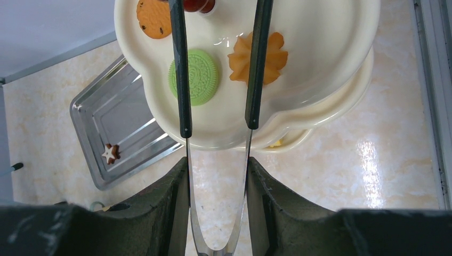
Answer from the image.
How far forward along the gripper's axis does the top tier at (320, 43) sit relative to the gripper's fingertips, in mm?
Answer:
Something like 56 mm.
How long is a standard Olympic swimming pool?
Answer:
50 metres
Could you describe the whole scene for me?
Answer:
A gripper with two long dark fingers reaches over a white scalloped stand holding several cookie-like items in different colours and shapes. Beside it, a grey metal tray with a small star-shaped piece and a dark reddish piece sits on a pale, marbled surface.
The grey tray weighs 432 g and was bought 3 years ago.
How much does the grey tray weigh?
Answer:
432 g
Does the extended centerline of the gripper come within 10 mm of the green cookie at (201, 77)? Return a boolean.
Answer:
False
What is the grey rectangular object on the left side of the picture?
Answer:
A metal tray
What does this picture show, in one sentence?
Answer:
A two-fingered gripper is held above a white tiered stand with colourful cookie-like items on it, next to a grey tray.
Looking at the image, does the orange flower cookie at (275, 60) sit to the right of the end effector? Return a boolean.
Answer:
True
